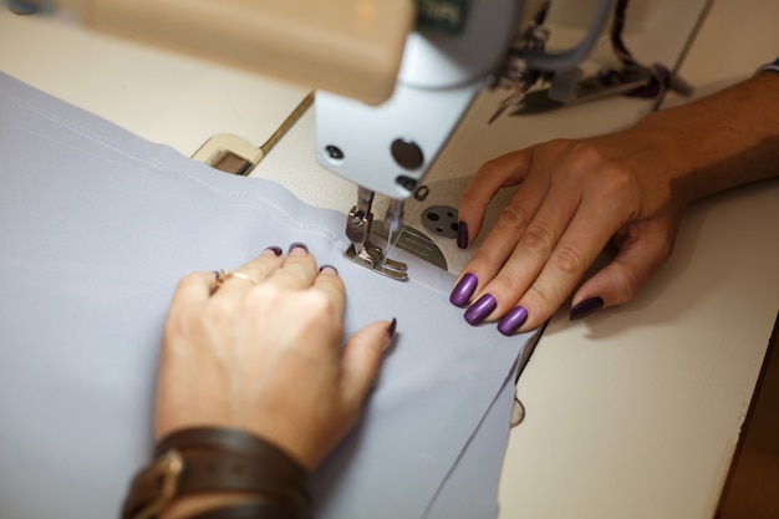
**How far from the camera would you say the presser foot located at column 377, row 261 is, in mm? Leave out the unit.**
444

